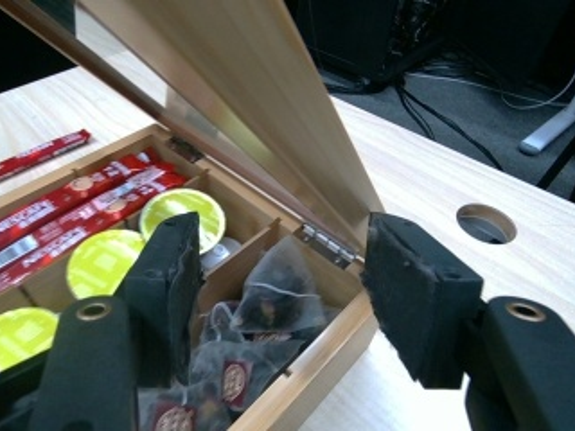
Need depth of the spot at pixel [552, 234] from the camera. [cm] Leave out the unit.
36.6

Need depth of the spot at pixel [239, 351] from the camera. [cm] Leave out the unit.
19.6

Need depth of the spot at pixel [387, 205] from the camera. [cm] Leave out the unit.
37.8

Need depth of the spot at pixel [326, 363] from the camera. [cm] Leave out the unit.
18.7

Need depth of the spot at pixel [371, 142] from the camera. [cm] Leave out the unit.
44.9

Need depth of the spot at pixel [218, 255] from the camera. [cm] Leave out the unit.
25.9

